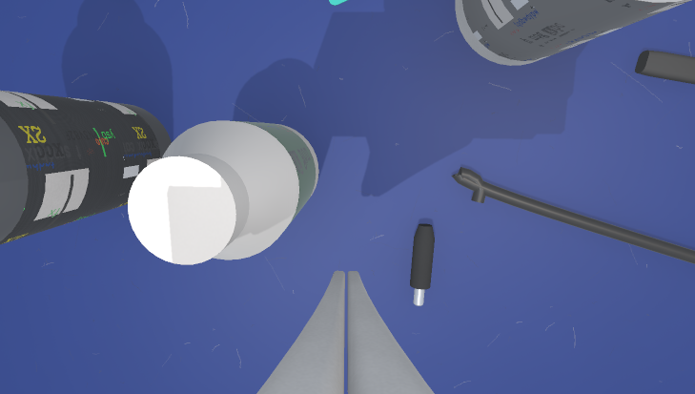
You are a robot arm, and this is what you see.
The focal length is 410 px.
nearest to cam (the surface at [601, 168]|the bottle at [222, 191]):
the bottle at [222, 191]
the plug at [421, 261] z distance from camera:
218mm
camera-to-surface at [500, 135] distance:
216mm
